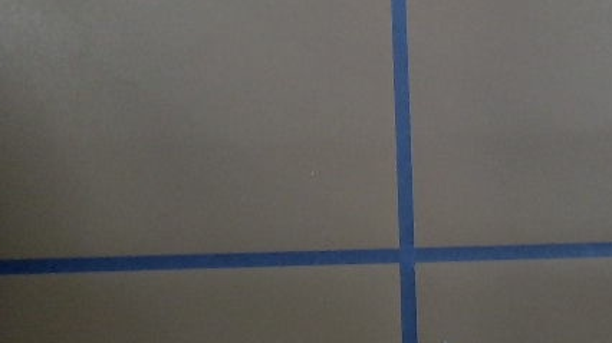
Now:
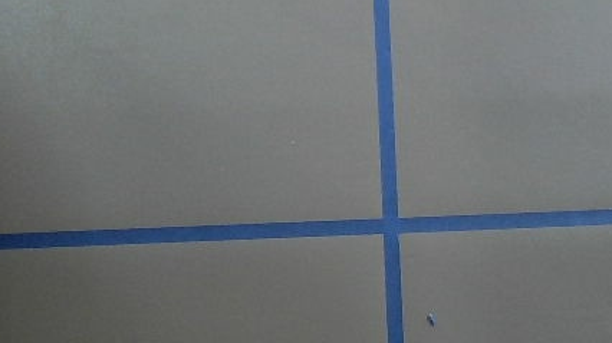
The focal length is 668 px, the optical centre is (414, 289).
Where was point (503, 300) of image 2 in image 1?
[516, 330]
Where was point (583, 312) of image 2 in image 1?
[595, 342]
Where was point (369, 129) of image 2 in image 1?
[387, 161]
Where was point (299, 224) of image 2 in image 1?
[317, 253]
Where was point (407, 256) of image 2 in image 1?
[422, 284]
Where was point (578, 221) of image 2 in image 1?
[590, 253]
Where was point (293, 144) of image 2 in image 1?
[312, 174]
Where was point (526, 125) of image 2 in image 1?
[540, 159]
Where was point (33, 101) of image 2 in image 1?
[59, 130]
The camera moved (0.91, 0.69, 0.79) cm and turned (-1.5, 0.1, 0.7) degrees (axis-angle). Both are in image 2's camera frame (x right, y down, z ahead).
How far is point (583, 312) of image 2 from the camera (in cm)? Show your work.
Match in image 1: (595, 342)
Lens distortion: small
Corrected for the turn = (595, 342) rotated by (1.5, -0.1, -0.7) degrees = (594, 322)
Parallax in x = 594 − 583 = 11 px
Pixels from centre = 594 − 414 = 180 px
Depth = (focal length × move right − pixels from centre × move ahead) / parallax = (668 × 0.91 − 180 × 0.79) / 11 = (607.88 − 142.2) / 11 = 465.68 / 11 = 42.3 cm
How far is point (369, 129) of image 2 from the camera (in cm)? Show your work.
Match in image 1: (387, 161)
Lens distortion: small
Corrected for the turn = (387, 161) rotated by (1.5, -0.1, -0.7) degrees = (384, 143)
Parallax in x = 384 − 369 = 15 px
Pixels from centre = 384 − 414 = -30 px
Depth = (focal length × move right − pixels from centre × move ahead) / parallax = (668 × 0.91 − (-30) × 0.79) / 15 = (607.88 − (-23.7)) / 15 = 631.58 / 15 = 42.1 cm
